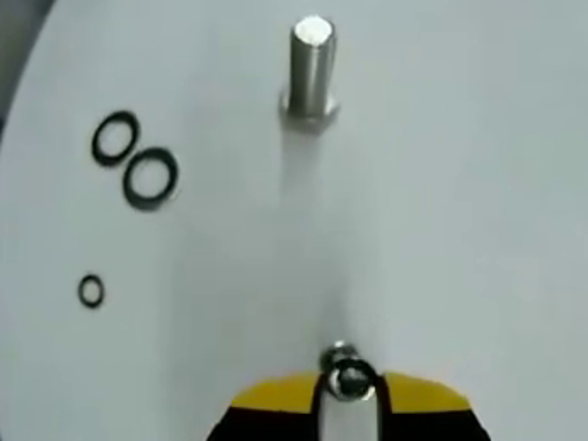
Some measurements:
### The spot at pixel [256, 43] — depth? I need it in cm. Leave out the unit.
20.2

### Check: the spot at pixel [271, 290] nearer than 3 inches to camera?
No

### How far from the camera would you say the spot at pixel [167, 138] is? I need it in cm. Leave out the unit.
18.9

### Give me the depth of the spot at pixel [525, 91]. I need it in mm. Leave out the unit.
196

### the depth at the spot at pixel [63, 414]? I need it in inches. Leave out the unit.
6.1

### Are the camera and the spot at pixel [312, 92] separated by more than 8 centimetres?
Yes

